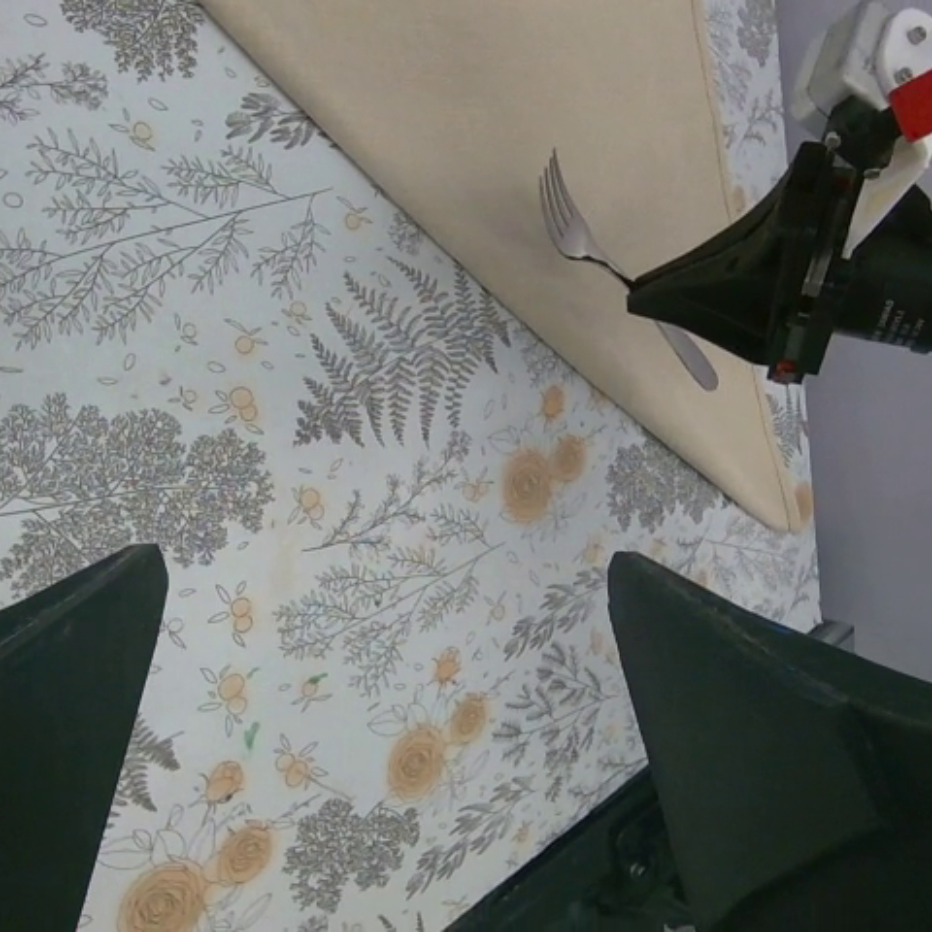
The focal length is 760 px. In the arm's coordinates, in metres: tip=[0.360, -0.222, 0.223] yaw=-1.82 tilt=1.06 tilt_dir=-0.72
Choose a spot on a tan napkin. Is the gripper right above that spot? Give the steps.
Tan napkin: at (451, 98)
Going straight down, the gripper lands at: (74, 520)
Error right in the image ≈ 0.188 m
Error up in the image ≈ 0.224 m
Image right, in the arm's axes = (cos(yaw), sin(yaw)) = (cos(-1.82), sin(-1.82)) = (-0.247, -0.969)
Image up, in the arm's axes = (-sin(yaw), cos(yaw)) = (0.969, -0.247)
Move = error right × image right + error up × image up = 0.188 × (-0.247, -0.969) + 0.224 × (0.969, -0.247) = (0.171, -0.237) m
Target = tip + move = (0.360, -0.222) + (0.171, -0.237) = (0.531, -0.459) m
Distance to move = √(0.171² + (-0.237)²) = 0.292 m
Lined up (within 0.02 m)? 0.292 ≥ 0.02, so no
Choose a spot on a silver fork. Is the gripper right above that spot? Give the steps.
Silver fork: at (571, 237)
Going straight down, the gripper lands at: (74, 520)
Error right in the image ≈ 0.272 m
Error up in the image ≈ 0.161 m
Image right, in the arm's axes = (cos(yaw), sin(yaw)) = (cos(-1.82), sin(-1.82)) = (-0.247, -0.969)
Image up, in the arm's axes = (-sin(yaw), cos(yaw)) = (0.969, -0.247)
Move = error right × image right + error up × image up = 0.272 × (-0.247, -0.969) + 0.161 × (0.969, -0.247) = (0.089, -0.303) m
Target = tip + move = (0.360, -0.222) + (0.089, -0.303) = (0.449, -0.525) m
Distance to move = √(0.089² + (-0.303)²) = 0.316 m
Lined up (within 0.02 m)? 0.316 ≥ 0.02, so no
